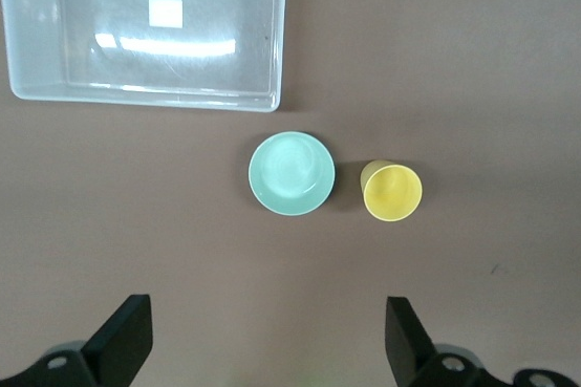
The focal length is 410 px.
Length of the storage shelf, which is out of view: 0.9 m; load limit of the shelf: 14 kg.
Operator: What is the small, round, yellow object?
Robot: A yellow cup
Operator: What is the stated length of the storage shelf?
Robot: 0.9 m
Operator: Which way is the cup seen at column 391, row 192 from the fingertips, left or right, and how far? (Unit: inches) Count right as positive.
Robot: 5.7
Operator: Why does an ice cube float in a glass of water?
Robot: Ice floats because it is less dense than liquid water.
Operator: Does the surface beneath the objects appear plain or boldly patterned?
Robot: Plain
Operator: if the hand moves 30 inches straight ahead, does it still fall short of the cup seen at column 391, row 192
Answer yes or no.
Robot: no
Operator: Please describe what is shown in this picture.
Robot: A teal bowl and a yellow cup rest on a plain greyish-brown surface, with a clear plastic container at the upper left and two black gripper parts at the lower edge.
